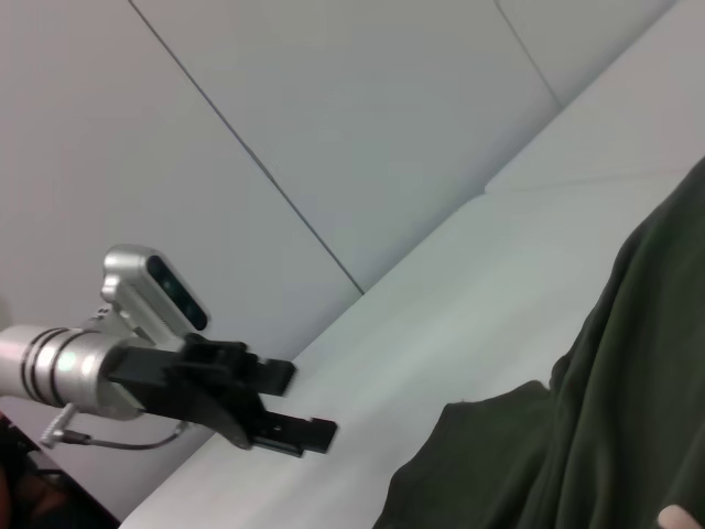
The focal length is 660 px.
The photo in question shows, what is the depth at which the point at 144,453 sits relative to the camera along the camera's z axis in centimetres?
79.4

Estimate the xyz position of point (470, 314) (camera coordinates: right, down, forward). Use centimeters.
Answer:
(10.1, 4.3, 60.5)

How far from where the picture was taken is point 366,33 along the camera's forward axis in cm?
84.4

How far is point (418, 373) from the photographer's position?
0.581m

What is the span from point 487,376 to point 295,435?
153 millimetres

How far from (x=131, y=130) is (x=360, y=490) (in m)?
0.491

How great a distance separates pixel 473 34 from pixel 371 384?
20.45 inches

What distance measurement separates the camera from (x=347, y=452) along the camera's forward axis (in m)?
0.549

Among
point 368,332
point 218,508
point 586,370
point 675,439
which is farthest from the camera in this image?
point 368,332

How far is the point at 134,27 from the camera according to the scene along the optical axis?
75.2 centimetres

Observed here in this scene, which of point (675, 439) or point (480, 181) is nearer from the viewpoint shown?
point (675, 439)

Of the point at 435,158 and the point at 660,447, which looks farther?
the point at 435,158

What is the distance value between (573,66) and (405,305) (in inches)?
18.47

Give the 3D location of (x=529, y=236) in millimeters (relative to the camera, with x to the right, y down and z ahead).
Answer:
(169, -30, 662)

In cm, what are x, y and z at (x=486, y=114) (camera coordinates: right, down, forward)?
(17.4, -20.9, 91.5)

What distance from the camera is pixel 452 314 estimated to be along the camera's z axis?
631mm

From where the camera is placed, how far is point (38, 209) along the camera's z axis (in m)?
0.733

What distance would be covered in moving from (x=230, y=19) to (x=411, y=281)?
1.222 feet

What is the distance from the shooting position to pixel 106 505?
785 millimetres

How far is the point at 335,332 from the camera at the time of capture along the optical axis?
31.86 inches

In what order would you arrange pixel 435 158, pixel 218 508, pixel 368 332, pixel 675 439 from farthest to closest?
pixel 435 158, pixel 368 332, pixel 218 508, pixel 675 439

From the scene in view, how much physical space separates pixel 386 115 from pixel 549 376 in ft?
1.646

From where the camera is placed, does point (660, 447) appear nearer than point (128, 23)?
Yes
